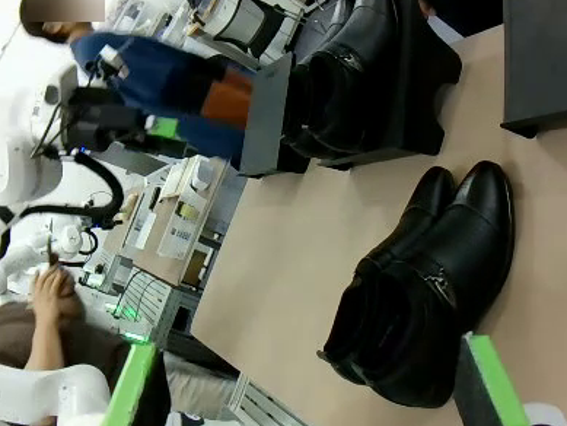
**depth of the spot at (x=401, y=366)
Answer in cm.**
47.2 centimetres

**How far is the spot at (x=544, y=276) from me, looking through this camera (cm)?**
45.6 centimetres

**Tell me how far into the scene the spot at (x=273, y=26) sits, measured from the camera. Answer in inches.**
159.4 inches

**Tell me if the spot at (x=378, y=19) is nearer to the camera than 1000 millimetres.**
yep

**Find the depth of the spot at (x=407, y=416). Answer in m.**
0.534 metres

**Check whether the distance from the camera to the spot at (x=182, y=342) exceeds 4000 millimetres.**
nope

